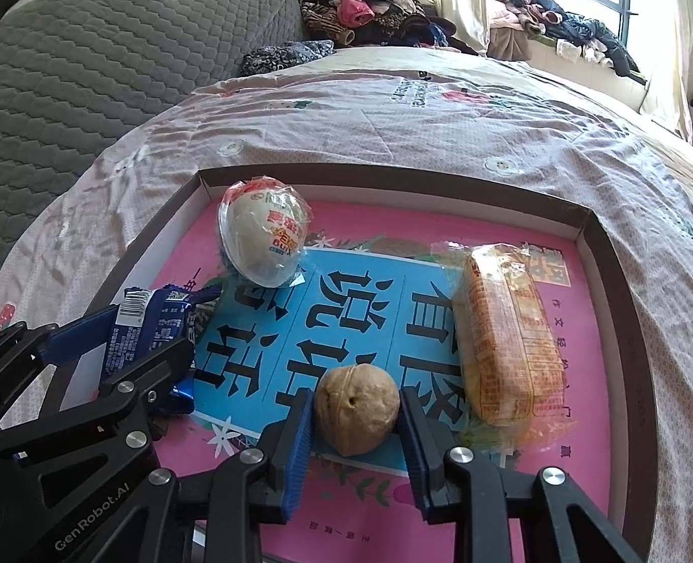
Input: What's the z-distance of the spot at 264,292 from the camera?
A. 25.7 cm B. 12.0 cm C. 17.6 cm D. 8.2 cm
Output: C
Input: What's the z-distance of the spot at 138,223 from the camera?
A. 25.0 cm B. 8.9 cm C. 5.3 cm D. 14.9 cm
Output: A
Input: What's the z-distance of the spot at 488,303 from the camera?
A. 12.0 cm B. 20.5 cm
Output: A
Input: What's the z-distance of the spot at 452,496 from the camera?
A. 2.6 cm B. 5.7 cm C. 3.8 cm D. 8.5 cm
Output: B
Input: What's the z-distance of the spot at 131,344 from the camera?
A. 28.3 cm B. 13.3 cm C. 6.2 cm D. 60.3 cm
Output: B
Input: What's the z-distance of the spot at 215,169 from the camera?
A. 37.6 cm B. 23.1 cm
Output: B
